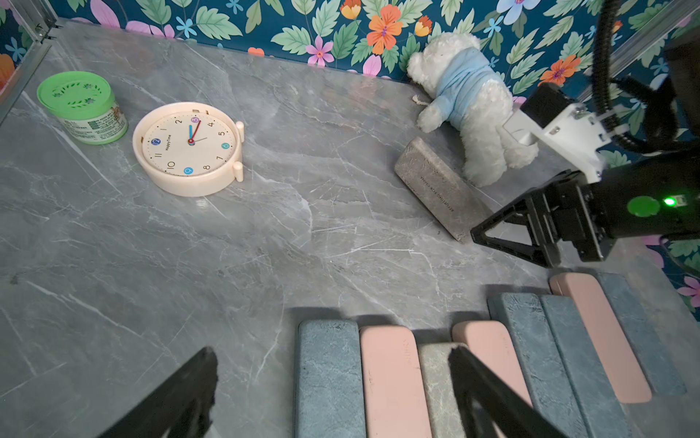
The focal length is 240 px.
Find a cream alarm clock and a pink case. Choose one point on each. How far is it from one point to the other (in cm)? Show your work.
Cream alarm clock: pixel (188, 140), depth ≈ 32.1 cm
Pink case: pixel (395, 396), depth ≈ 25.2 cm
Difference across the image ≈ 36.9 cm
Depth difference = 32.1 - 25.2 = 6.9 cm
Total distance = √(difference across the image² + depth difference²) = √(36.9² + 6.9²) = 37.5 cm
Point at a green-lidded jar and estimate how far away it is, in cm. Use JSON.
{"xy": [76, 95], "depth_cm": 29.0}
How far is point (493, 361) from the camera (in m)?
0.292
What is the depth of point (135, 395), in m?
0.228
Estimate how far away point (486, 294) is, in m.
0.367
